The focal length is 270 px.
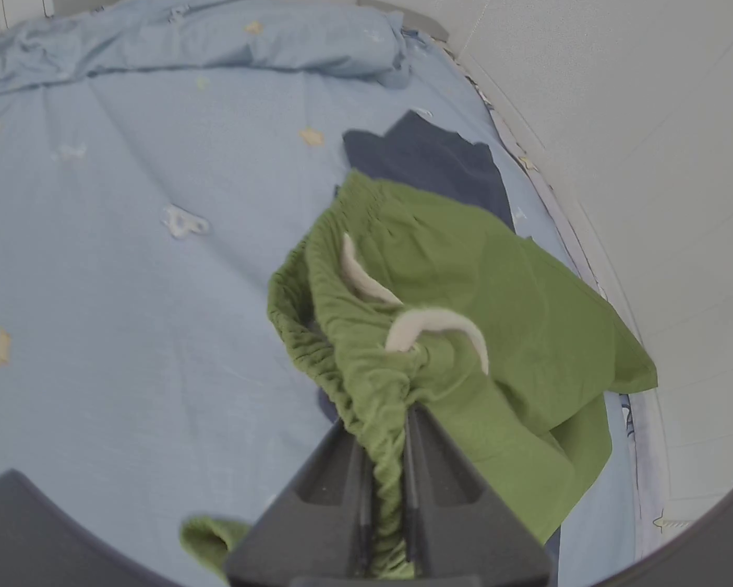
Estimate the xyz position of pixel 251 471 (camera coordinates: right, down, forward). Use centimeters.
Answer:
(-8.2, 12.8, 16.8)

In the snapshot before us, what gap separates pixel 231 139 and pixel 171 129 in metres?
0.085

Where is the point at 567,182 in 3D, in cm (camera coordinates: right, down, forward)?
(36.0, -19.1, 38.3)

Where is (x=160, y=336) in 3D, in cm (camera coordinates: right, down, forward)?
(-16.1, 3.7, 18.3)

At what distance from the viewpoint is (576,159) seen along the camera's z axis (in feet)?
1.170

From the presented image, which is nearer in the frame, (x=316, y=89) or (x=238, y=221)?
(x=238, y=221)

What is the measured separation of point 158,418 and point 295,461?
10.5 centimetres

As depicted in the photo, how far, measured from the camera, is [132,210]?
0.209 meters

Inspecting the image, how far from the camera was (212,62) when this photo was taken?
0.319m

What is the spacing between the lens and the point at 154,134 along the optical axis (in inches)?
9.69

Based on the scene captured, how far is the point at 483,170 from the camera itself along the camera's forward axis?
1.160ft

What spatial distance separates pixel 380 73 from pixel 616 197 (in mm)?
458

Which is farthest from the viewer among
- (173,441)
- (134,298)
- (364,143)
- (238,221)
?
(364,143)

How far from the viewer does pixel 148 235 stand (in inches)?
8.14

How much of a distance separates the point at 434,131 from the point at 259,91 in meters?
0.284

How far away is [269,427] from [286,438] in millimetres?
14

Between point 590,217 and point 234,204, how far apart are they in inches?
20.14

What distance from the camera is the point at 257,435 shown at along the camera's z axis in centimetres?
17.9

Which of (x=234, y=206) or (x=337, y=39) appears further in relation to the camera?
(x=337, y=39)

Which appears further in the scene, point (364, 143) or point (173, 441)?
point (364, 143)

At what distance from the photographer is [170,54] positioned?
28.7 cm

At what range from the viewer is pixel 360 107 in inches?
14.42

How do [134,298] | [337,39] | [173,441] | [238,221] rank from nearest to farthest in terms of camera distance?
[173,441]
[134,298]
[238,221]
[337,39]
